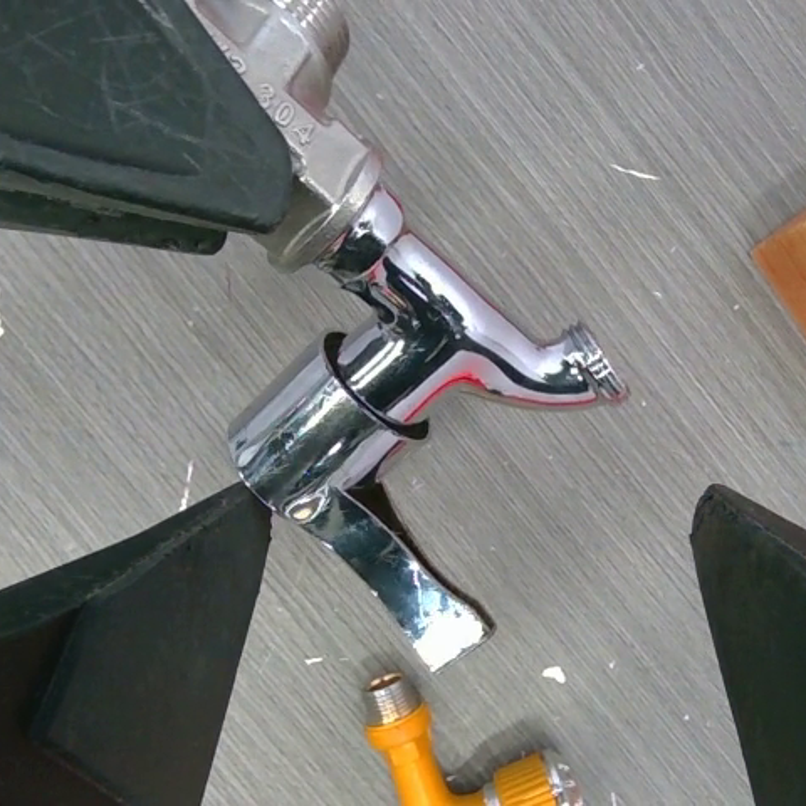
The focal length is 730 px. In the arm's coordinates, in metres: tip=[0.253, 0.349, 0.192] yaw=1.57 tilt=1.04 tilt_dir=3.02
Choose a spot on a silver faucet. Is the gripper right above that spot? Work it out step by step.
Silver faucet: pixel (338, 418)
Spot straight below the gripper: (400, 511)
Offset right in the picture ≈ -0.028 m
Offset up in the picture ≈ 0.015 m
Picture right, in the arm's axes = (cos(yaw), sin(yaw)) = (cos(1.57), sin(1.57)) = (0.001, 1.000)
Picture up, in the arm's axes = (-sin(yaw), cos(yaw)) = (-1.000, 0.001)
Move = offset right × picture right + offset up × picture up = -0.028 × (0.001, 1.000) + 0.015 × (-1.000, 0.001) = (-0.015, -0.028) m
New position = tip + move = (0.253, 0.349) + (-0.015, -0.028) = (0.238, 0.321) m
Length of the move = √((-0.015)² + (-0.028)²) = 0.032 m
Lined up (within 0.02 m)? 0.032 ≥ 0.02, so no
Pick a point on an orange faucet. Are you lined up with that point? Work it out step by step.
Orange faucet: pixel (417, 773)
Spot straight below the gripper: (400, 511)
Offset right in the picture ≈ 0.007 m
Offset up in the picture ≈ -0.104 m
Picture right, in the arm's axes = (cos(yaw), sin(yaw)) = (cos(1.57), sin(1.57)) = (0.001, 1.000)
Picture up, in the arm's axes = (-sin(yaw), cos(yaw)) = (-1.000, 0.001)
Move = offset right × picture right + offset up × picture up = 0.007 × (0.001, 1.000) + (-0.104) × (-1.000, 0.001) = (0.104, 0.007) m
New position = tip + move = (0.253, 0.349) + (0.104, 0.007) = (0.357, 0.356) m
Length of the move = √(0.104² + 0.007²) = 0.104 m
Lined up (within 0.02 m)? 0.104 ≥ 0.02, so no
